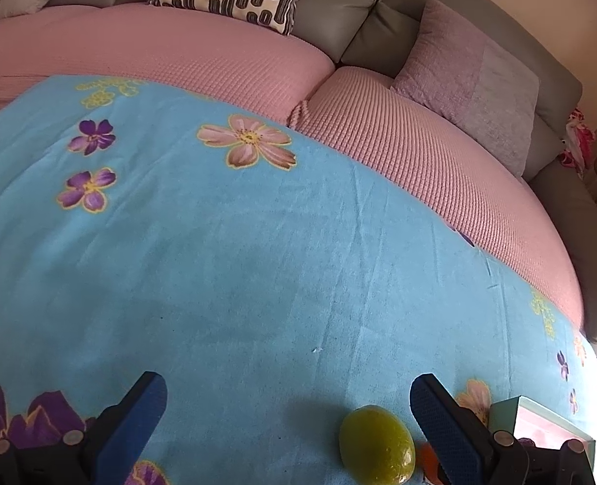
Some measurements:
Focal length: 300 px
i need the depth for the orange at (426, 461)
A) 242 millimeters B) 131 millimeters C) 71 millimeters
B

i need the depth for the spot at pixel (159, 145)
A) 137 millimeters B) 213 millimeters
B

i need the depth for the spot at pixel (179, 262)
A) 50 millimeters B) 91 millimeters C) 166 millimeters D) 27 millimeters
C

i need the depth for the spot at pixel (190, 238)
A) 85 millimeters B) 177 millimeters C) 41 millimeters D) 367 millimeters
B

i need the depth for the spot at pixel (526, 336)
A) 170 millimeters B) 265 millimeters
B

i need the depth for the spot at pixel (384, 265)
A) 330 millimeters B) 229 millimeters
B

